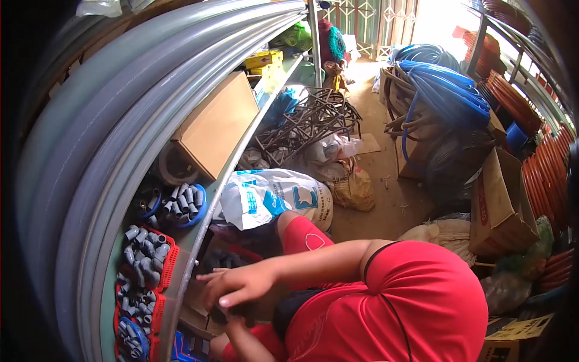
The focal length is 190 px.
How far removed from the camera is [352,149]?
1276mm

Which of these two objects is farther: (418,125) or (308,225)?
(418,125)

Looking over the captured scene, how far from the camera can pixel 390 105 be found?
3.297 feet

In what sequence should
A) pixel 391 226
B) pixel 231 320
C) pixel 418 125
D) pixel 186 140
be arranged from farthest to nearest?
pixel 391 226, pixel 418 125, pixel 186 140, pixel 231 320

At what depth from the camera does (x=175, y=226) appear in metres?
0.552

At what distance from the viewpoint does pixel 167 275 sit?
0.462 metres

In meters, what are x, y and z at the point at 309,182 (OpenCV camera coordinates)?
(0.054, -0.020, 1.054)

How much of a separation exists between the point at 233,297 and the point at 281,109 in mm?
1261

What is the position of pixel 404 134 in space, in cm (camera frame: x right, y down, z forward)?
(53.9, -26.6, 81.9)

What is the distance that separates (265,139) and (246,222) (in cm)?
72.5

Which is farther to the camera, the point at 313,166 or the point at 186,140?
the point at 313,166

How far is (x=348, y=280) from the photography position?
1.160ft

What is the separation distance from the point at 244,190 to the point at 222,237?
47.5 cm

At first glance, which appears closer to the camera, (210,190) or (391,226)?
(210,190)

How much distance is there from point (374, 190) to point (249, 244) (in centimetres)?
97.9

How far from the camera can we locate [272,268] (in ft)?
1.055

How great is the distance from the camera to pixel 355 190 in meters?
1.222

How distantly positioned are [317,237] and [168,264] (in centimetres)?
53.4

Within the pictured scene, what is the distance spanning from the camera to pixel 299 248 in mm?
595

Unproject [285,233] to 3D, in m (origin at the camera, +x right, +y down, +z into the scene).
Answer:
(-0.052, 0.169, 0.652)

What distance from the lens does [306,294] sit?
0.473 metres

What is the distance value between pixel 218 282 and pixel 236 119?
2.199ft

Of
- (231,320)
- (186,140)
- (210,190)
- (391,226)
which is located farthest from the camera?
(391,226)
